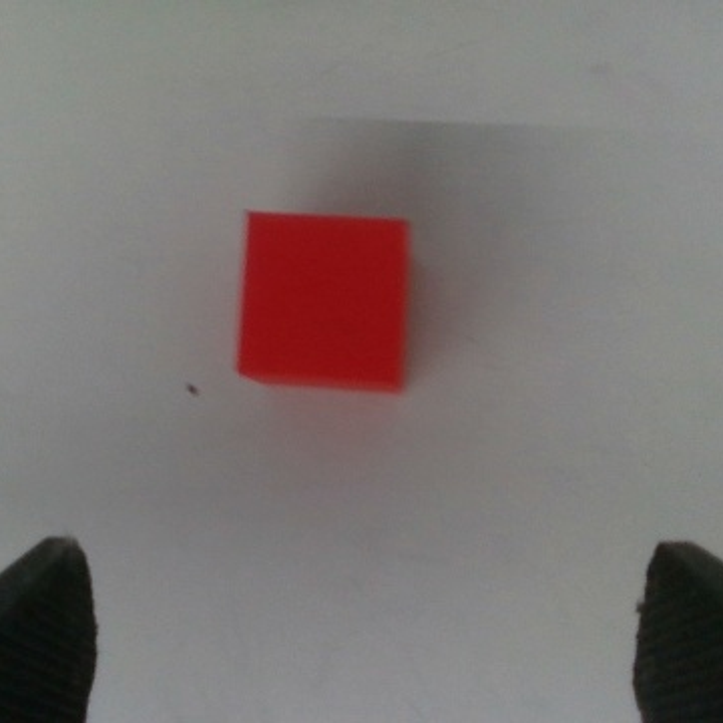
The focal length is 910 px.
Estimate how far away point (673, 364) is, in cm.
31.2
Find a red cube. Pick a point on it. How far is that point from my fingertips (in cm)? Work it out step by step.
Where the fingertips would meet: pixel (368, 601), depth ~ 11.9 cm
Red cube: pixel (322, 302), depth ~ 27.8 cm
Forward = object depth - fingertip depth = 27.8 - 11.9 = 15.9 cm
Right of the fingertips ~ -0.5 cm
Down from the fingertips ~ -4.9 cm
Distance = sqrt(forward**2 + right**2 + down**2) = sqrt(15.9**2 + (-0.5)**2 + (-4.9)**2) = 16.6 cm
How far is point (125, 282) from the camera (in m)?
0.332
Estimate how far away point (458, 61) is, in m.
0.329
